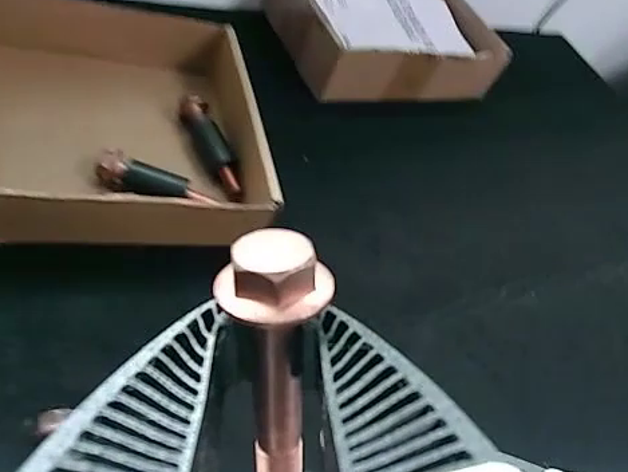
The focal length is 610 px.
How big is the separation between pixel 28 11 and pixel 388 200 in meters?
0.250

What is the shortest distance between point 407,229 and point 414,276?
0.039 meters

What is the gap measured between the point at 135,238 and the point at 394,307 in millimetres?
154

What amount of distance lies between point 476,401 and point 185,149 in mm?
225

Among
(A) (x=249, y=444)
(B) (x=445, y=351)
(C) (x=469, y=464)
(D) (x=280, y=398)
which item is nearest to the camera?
(C) (x=469, y=464)

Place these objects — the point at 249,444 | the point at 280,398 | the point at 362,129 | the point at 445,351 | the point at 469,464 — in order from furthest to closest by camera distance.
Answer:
the point at 362,129 → the point at 445,351 → the point at 249,444 → the point at 280,398 → the point at 469,464

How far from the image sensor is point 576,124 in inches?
24.68

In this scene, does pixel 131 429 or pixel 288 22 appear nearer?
pixel 131 429

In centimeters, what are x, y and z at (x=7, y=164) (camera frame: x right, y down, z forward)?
(-15.3, -3.6, 30.8)

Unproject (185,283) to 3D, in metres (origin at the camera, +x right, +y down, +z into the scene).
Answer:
(-0.066, 0.024, 0.315)

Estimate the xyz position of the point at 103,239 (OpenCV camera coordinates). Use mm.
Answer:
(-105, 2, 306)

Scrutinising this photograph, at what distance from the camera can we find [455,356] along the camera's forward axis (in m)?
0.362

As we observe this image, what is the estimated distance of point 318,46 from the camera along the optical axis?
0.460m

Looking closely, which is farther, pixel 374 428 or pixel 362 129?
pixel 362 129

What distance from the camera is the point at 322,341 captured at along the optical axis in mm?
110

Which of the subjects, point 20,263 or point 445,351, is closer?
point 20,263

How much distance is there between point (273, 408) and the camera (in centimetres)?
12.8

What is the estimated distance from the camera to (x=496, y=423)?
343mm

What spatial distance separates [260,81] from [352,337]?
37.2cm

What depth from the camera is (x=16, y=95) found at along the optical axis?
338 mm

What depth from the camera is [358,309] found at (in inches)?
13.93

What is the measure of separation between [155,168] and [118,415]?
0.261 m

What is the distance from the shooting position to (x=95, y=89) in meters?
0.367
